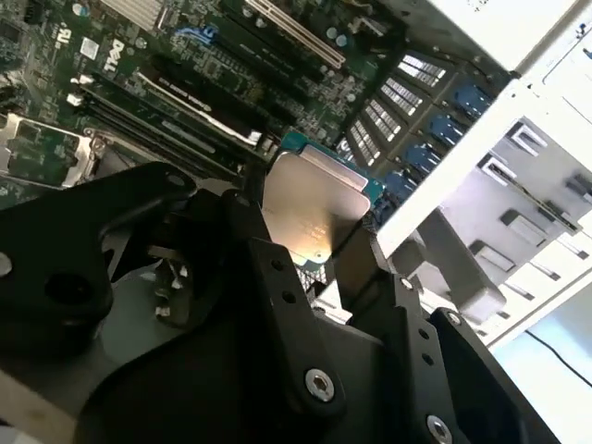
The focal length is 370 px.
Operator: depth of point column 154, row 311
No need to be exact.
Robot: about 37 cm
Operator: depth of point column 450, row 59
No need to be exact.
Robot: about 22 cm
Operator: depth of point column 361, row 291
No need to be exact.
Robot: about 13 cm
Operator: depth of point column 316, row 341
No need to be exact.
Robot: about 7 cm
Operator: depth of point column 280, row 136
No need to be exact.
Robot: about 33 cm
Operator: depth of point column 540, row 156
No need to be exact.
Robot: about 36 cm
